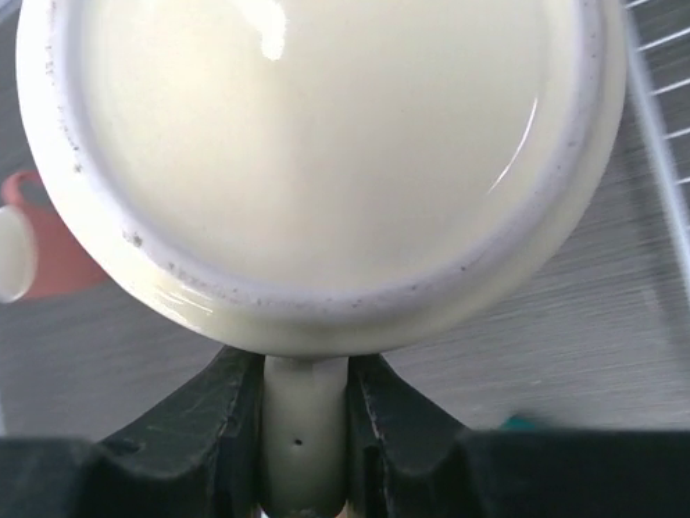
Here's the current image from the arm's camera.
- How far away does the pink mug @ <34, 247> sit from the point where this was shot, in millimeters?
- 488 millimeters
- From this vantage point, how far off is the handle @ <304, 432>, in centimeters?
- 10.3 centimeters
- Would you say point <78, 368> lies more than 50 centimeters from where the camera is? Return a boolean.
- true
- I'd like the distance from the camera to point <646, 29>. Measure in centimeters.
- 34.7 centimeters
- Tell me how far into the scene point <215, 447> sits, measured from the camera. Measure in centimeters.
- 7.3 centimeters
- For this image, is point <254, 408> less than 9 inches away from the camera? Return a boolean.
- true
